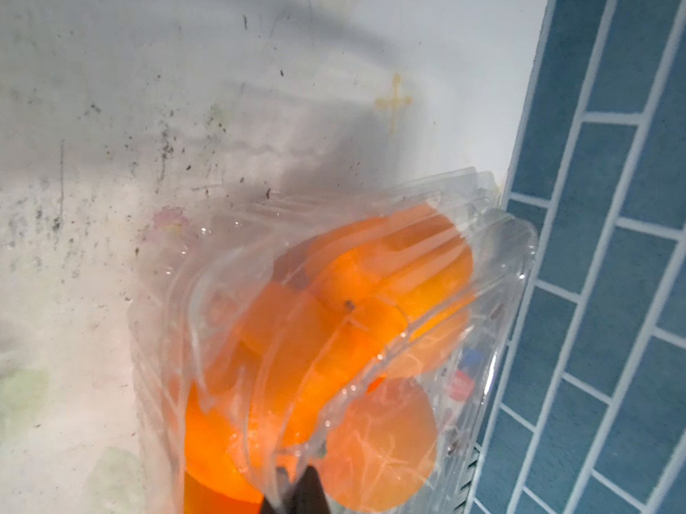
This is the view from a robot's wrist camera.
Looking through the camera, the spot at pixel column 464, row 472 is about 434 millimetres away.
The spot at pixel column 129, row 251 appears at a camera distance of 141 millimetres.
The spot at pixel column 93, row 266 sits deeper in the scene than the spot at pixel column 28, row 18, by 31 millimetres.
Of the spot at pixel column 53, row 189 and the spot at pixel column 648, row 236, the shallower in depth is the spot at pixel column 53, row 189.
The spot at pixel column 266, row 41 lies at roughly 153 millimetres from the camera.
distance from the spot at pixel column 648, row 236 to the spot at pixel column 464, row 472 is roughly 278 millimetres
